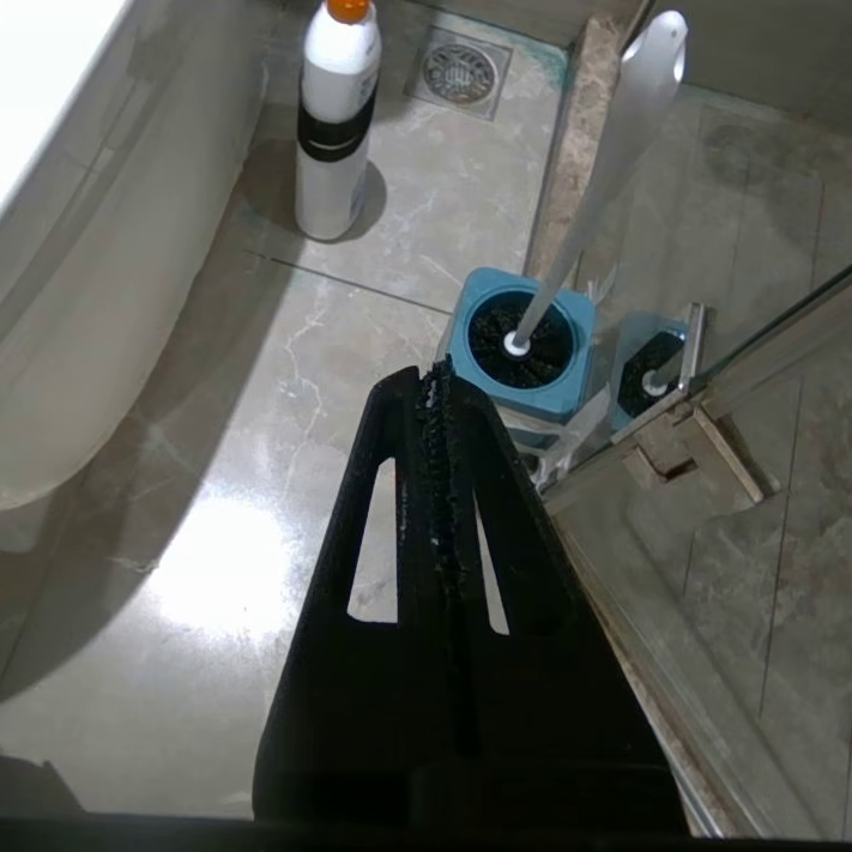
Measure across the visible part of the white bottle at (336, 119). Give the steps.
True size: about 5.9 cm
Edges: (296, 116), (371, 122)
Size in the image = sqrt((371 - 296)^2 + (122 - 116)^2) = 75 px
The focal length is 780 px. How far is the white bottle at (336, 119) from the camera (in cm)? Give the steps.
Depth = focal length * true size / size in the image = 780 * 5.9 / 75 = 61.4 cm
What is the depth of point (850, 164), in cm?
82.6
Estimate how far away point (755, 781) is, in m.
0.632
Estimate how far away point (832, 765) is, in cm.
64.3
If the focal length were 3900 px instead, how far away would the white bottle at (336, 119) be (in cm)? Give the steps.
Depth = focal length * true size / size in the image = 3900 * 5.9 / 75 = 306.8 cm
